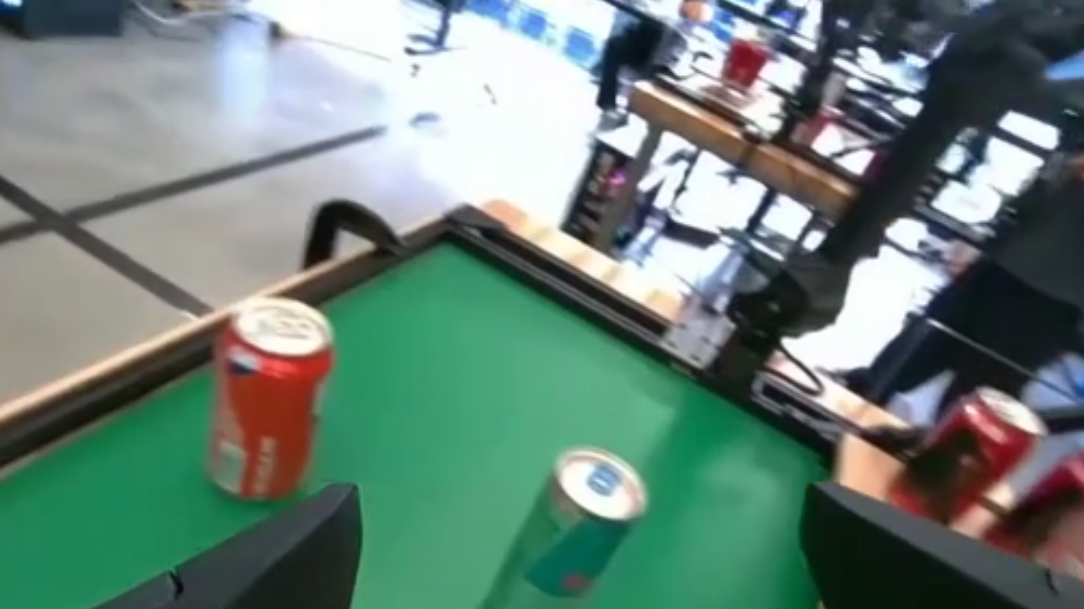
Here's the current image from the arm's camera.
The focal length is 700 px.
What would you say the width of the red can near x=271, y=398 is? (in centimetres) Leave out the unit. 5.8
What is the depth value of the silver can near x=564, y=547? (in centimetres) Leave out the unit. 37.2
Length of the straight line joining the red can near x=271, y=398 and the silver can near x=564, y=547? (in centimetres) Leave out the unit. 18.1
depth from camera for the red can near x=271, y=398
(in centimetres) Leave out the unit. 38.8
